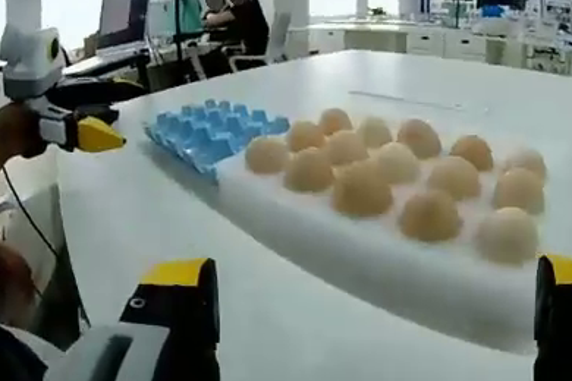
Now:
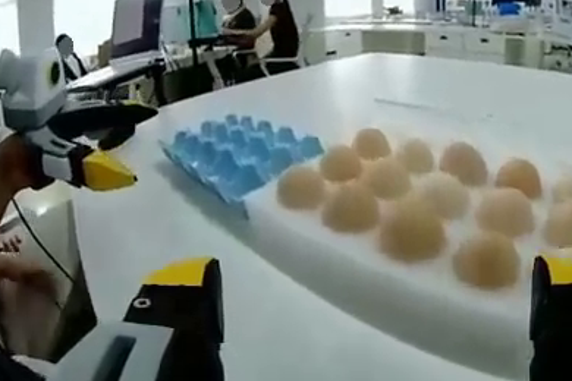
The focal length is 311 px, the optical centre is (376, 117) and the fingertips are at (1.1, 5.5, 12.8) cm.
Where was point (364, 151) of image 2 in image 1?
[328, 129]
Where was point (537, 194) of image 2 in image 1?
[488, 167]
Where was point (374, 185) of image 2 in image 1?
[333, 155]
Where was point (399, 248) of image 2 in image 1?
[348, 206]
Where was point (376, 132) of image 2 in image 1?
[340, 112]
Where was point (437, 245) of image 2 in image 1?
[384, 205]
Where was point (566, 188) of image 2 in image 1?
[516, 162]
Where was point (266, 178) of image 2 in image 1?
[236, 149]
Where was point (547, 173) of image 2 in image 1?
[500, 150]
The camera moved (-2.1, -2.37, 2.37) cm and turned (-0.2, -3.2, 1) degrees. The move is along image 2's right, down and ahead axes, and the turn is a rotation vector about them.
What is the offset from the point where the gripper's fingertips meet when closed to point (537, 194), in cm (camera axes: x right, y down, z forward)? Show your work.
Same point in image 1: (488, 167)
Lens distortion: too large to triangulate
Depth: about 23.6 cm
Right of the camera: about 13.9 cm
Down from the camera: about 6.6 cm
Offset = (right, down, depth) - fingertips = (13.9, 6.6, 23.6) - (1.1, 5.5, 12.8) = (12.8, 1.1, 10.8) cm
Is that point where the fingertips would close? no
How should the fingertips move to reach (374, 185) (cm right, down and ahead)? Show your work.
Same point in image 1: (333, 155)
Lens distortion: small
Corrected for the turn = (333, 155) rotated by (0.2, 3.2, -1) degrees = (351, 154)
Disparity in y = 154 - 185 = -31 px
Pixels from centre = 154 - 117 = 37 px
Depth = (focal length * move down - pixels from centre * move ahead) / disparity = (311 * (-2.37) - 37 * 2.37) / (-31) = (-737.07 - 87.69) / (-31) = -824.76 / (-31) = 26.6 cm
Right of the camera = (x - centre x) * depth / focal length = (374 - 376) * 26.6 / 311 = -0.2 cm
Down from the camera = (y - centre y) * depth / focal length = (185 - 117) * 26.6 / 311 = 5.8 cm
Offset = (right, down, depth) - fingertips = (-0.2, 5.8, 26.6) - (1.1, 5.5, 12.8) = (-1.3, 0.3, 13.8) cm
Is that point where the fingertips would close? no
